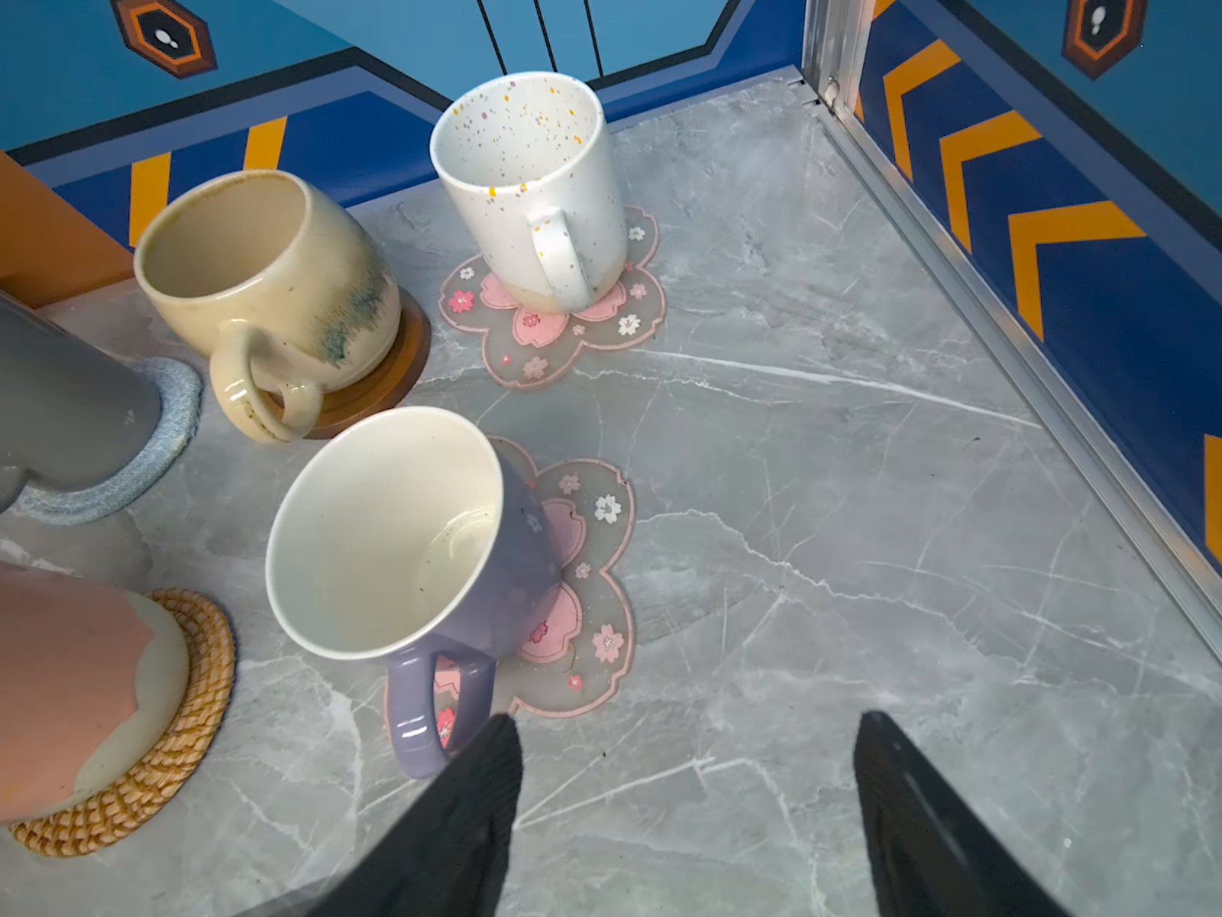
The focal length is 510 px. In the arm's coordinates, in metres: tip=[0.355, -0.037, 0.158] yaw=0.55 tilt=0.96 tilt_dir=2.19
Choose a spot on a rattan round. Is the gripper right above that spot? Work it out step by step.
Rattan round: at (186, 716)
Going straight down, the gripper lands at: (724, 745)
Offset right in the picture ≈ -0.255 m
Offset up in the picture ≈ 0.009 m
Picture right, in the arm's axes = (cos(yaw), sin(yaw)) = (cos(0.55), sin(0.55)) = (0.853, 0.523)
Picture up, in the arm's axes = (-sin(yaw), cos(yaw)) = (-0.523, 0.853)
Move = offset right * picture right + offset up * picture up = -0.255 * (0.853, 0.523) + 0.009 * (-0.523, 0.853) = (-0.222, -0.126) m
Target = tip + move = (0.355, -0.037) + (-0.222, -0.126) = (0.133, -0.163) m
Length of the move = sqrt((-0.222)^2 + (-0.126)^2) = 0.255 m
Lined up (within 0.02 m)? 0.255 >= 0.02, so no
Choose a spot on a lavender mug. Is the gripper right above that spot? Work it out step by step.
Lavender mug: at (400, 540)
Going straight down, the gripper lands at: (724, 745)
Offset right in the picture ≈ -0.153 m
Offset up in the picture ≈ 0.081 m
Picture right, in the arm's axes = (cos(yaw), sin(yaw)) = (cos(0.55), sin(0.55)) = (0.853, 0.523)
Picture up, in the arm's axes = (-sin(yaw), cos(yaw)) = (-0.523, 0.853)
Move = offset right * picture right + offset up * picture up = -0.153 * (0.853, 0.523) + 0.081 * (-0.523, 0.853) = (-0.173, -0.011) m
Target = tip + move = (0.355, -0.037) + (-0.173, -0.011) = (0.182, -0.048) m
Length of the move = sqrt((-0.173)^2 + (-0.011)^2) = 0.173 m
Lined up (within 0.02 m)? 0.173 >= 0.02, so no
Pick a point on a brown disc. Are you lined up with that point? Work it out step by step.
Brown disc: at (400, 357)
Going straight down, the gripper lands at: (724, 745)
Offset right in the picture ≈ -0.193 m
Offset up in the picture ≈ 0.194 m
Picture right, in the arm's axes = (cos(yaw), sin(yaw)) = (cos(0.55), sin(0.55)) = (0.853, 0.523)
Picture up, in the arm's axes = (-sin(yaw), cos(yaw)) = (-0.523, 0.853)
Move = offset right * picture right + offset up * picture up = -0.193 * (0.853, 0.523) + 0.194 * (-0.523, 0.853) = (-0.266, 0.065) m
Target = tip + move = (0.355, -0.037) + (-0.266, 0.065) = (0.089, 0.028) m
Length of the move = sqrt((-0.266)^2 + 0.065^2) = 0.274 m
Lined up (within 0.02 m)? 0.274 >= 0.02, so no
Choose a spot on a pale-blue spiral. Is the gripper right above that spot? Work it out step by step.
Pale-blue spiral: at (169, 432)
Going straight down, the gripper lands at: (724, 745)
Offset right in the picture ≈ -0.335 m
Offset up in the picture ≈ 0.155 m
Picture right, in the arm's axes = (cos(yaw), sin(yaw)) = (cos(0.55), sin(0.55)) = (0.853, 0.523)
Picture up, in the arm's axes = (-sin(yaw), cos(yaw)) = (-0.523, 0.853)
Move = offset right * picture right + offset up * picture up = -0.335 * (0.853, 0.523) + 0.155 * (-0.523, 0.853) = (-0.367, -0.043) m
Target = tip + move = (0.355, -0.037) + (-0.367, -0.043) = (-0.012, -0.080) m
Length of the move = sqrt((-0.367)^2 + (-0.043)^2) = 0.370 m
Lined up (within 0.02 m)? 0.370 >= 0.02, so no
